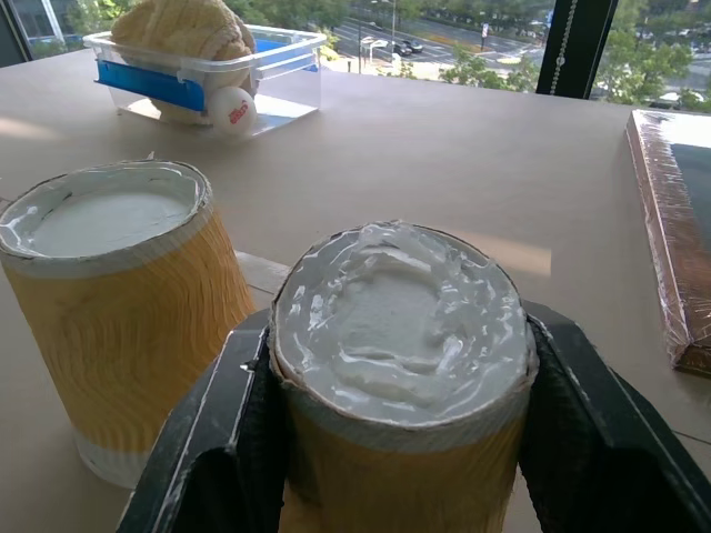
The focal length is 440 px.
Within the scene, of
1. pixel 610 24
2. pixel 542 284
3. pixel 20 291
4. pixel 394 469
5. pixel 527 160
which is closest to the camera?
pixel 394 469

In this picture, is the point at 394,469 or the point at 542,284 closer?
the point at 394,469

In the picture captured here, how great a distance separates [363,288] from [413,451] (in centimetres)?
2.9

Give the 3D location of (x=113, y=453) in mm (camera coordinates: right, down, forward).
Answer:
(-67, 53, 125)

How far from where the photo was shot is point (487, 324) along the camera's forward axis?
0.073m

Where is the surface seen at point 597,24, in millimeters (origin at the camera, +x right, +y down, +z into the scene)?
(310, -306, 543)

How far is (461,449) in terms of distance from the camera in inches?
2.47

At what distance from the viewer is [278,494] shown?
7.3 cm

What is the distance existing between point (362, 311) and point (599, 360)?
3.8cm

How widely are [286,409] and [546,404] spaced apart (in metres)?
0.042

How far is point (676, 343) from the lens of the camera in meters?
0.171

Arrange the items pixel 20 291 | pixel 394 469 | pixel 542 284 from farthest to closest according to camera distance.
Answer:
pixel 542 284
pixel 20 291
pixel 394 469

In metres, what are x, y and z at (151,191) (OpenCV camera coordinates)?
(-0.055, -0.021, 0.121)

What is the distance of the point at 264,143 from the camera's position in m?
0.362

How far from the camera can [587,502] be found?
0.062 m

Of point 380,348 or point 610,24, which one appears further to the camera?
point 610,24

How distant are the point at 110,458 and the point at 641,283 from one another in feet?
0.740

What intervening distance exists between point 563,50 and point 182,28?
486 millimetres

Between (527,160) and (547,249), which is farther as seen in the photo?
(527,160)

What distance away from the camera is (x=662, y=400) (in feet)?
0.515

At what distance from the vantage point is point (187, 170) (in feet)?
0.401

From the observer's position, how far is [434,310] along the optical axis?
2.96 inches
